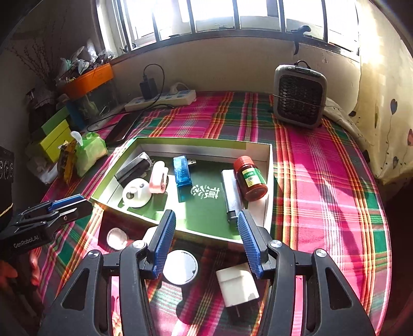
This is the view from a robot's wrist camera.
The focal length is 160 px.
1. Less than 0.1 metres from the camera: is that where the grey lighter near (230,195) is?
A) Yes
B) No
B) No
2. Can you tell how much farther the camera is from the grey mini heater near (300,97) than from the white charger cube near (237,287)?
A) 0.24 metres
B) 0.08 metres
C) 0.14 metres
C) 0.14 metres
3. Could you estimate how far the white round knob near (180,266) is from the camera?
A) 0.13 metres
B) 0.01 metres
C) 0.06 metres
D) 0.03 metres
A) 0.13 metres
